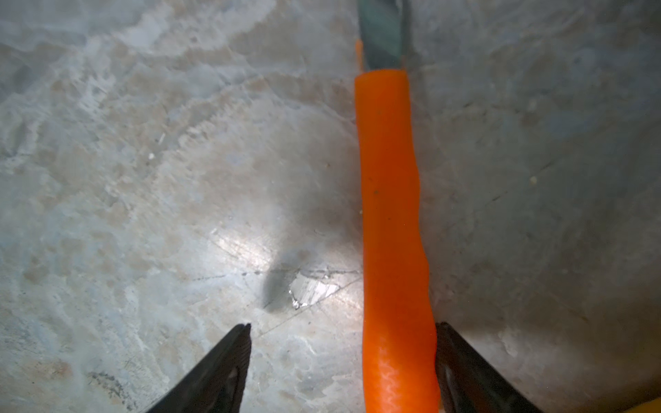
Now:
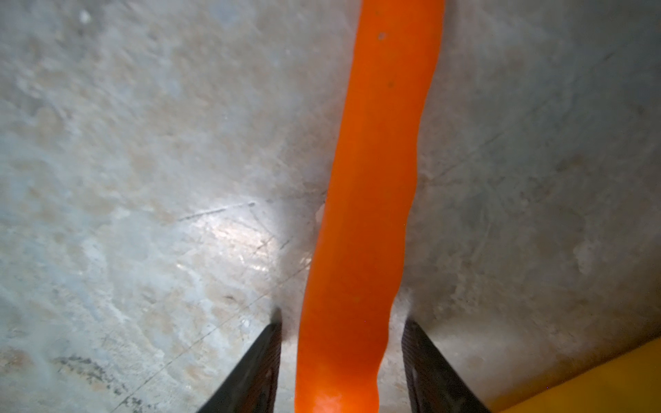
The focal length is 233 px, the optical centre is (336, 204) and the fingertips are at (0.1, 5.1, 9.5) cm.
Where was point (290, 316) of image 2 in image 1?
[269, 361]
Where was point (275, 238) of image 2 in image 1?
[260, 300]
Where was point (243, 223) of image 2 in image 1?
[237, 286]
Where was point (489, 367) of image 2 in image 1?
out of view
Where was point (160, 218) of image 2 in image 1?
[180, 277]
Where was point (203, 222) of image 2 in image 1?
[209, 283]
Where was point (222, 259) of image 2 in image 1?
[220, 311]
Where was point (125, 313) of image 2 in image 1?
[146, 343]
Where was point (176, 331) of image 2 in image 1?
[180, 362]
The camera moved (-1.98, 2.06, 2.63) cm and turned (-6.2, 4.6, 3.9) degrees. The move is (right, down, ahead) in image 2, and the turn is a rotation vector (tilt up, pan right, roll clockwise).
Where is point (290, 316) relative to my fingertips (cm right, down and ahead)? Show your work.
Same point in image 1: (269, 361)
Lens distortion: small
Corrected for the turn = (269, 361) rotated by (6.2, -4.6, -3.9) degrees = (263, 334)
Disparity in x = 263 - 290 = -27 px
Pixels from centre = 263 - 336 = -73 px
Depth = (focal length * move right - pixels from centre * move ahead) / disparity = (233 * (-1.98) - (-73) * 2.63) / (-27) = (-461.34 - (-191.99)) / (-27) = -269.35 / (-27) = 10.0 cm
Right of the camera ~ -2.0 cm
Down from the camera ~ 4.5 cm
Offset = (right, down, depth) - fingertips = (-2.0, 4.5, 10.0) - (0.1, 5.1, 9.5) = (-2.1, -0.6, 0.5) cm
Is that point where the fingertips would close? maybe
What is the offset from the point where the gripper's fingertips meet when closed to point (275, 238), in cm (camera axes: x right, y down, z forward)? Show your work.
Same point in image 1: (260, 300)
Lens distortion: small, but non-square pixels can throw off triangulation
Estimated depth ~ 8.0 cm
Right of the camera = (x - centre x) * depth / focal length = (275 - 336) * 8.0 / 233 = -2.1 cm
Down from the camera = (y - centre y) * depth / focal length = (238 - 204) * 8.0 / 233 = 1.2 cm
Offset = (right, down, depth) - fingertips = (-2.1, 1.2, 8.0) - (0.1, 5.1, 9.5) = (-2.2, -3.9, -1.5) cm
Is that point where the fingertips would close? no
